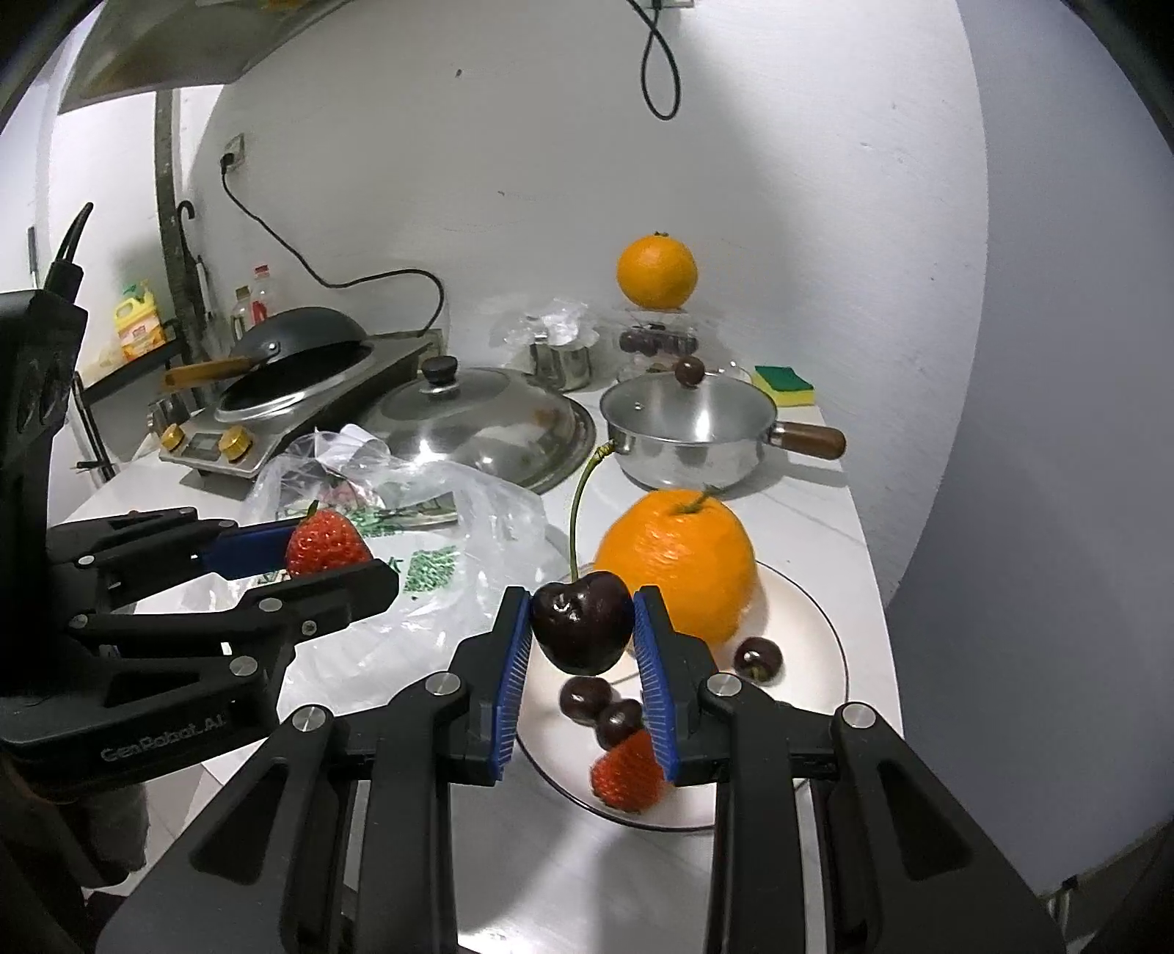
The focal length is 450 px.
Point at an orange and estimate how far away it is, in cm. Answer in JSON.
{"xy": [698, 558], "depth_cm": 20.5}
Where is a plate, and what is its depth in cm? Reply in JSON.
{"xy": [813, 680], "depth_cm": 20.9}
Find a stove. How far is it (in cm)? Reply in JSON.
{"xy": [320, 389], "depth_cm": 49.7}
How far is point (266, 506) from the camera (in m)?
0.317
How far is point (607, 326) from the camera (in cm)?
60.7
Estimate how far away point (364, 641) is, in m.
0.277
